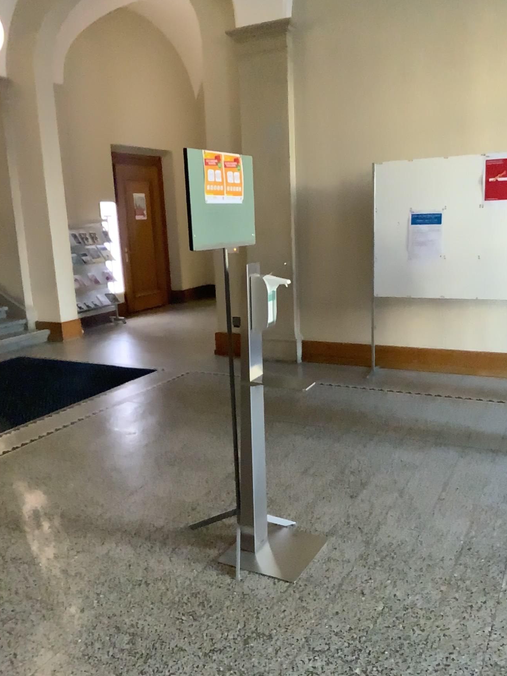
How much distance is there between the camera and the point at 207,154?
2.66 m

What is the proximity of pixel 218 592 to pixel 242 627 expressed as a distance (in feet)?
0.82

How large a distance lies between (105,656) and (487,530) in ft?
5.98

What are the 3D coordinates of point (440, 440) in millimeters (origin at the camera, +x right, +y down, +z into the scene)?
(1249, 682, 4151)

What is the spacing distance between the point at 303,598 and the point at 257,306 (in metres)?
1.21

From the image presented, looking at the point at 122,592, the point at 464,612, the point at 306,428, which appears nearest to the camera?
the point at 464,612

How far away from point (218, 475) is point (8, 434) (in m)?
1.75

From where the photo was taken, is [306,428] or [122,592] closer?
[122,592]

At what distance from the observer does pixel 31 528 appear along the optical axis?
319 cm

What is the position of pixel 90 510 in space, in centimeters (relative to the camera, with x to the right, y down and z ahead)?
(-88, 93, 336)

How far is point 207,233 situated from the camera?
2.72 m

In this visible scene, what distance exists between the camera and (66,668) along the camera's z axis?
2.19 meters

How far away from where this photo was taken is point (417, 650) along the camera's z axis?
221 centimetres

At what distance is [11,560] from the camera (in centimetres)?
290

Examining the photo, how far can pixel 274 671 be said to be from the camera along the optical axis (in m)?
2.14

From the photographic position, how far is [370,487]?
3.49 meters

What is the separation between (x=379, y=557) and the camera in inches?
110

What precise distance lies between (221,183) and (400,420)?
2567mm

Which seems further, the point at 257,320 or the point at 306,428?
the point at 306,428

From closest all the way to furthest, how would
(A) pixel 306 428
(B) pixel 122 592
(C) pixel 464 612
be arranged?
(C) pixel 464 612
(B) pixel 122 592
(A) pixel 306 428

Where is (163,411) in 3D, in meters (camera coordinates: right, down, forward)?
(-0.72, 0.58, 4.97)

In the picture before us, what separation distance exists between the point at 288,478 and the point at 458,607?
1.35m
